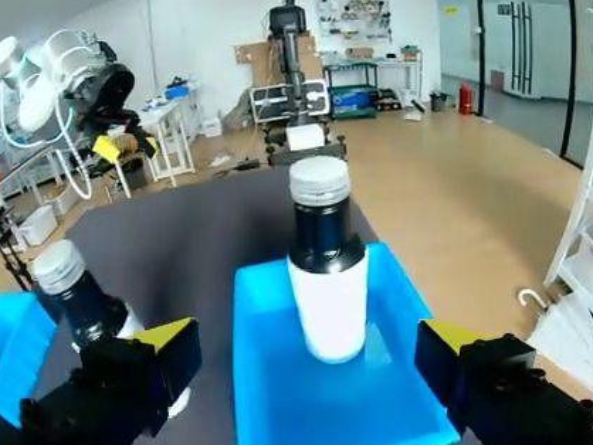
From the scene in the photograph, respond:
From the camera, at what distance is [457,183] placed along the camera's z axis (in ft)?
6.786

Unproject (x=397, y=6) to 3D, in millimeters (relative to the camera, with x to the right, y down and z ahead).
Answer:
(1451, -3272, 3463)

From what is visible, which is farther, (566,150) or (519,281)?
(566,150)

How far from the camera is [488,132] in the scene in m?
2.943

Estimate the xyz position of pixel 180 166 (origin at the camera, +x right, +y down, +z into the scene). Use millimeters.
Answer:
(-1195, -569, 2897)

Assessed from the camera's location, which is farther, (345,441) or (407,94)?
(407,94)

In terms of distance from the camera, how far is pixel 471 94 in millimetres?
3441

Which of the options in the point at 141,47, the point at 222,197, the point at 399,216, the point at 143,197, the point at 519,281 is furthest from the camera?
the point at 141,47

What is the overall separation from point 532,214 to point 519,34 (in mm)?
2481

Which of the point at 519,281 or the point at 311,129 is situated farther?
the point at 311,129

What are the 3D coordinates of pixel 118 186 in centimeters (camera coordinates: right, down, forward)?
(-178.2, -35.2, 260.5)

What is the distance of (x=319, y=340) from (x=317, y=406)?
0.066m

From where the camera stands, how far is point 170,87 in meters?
3.185

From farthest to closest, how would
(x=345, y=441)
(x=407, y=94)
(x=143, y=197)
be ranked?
(x=407, y=94) → (x=143, y=197) → (x=345, y=441)

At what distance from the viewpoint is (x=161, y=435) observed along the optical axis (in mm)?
224

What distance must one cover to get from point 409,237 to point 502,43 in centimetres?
316.3

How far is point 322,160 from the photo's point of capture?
19.7cm

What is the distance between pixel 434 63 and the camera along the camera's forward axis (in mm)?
3997

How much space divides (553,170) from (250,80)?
3.891 metres

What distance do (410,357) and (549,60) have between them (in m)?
3.654

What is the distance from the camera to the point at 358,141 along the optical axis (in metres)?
3.033

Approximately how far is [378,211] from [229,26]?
333.4 cm

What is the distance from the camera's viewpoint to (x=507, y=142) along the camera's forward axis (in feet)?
8.766
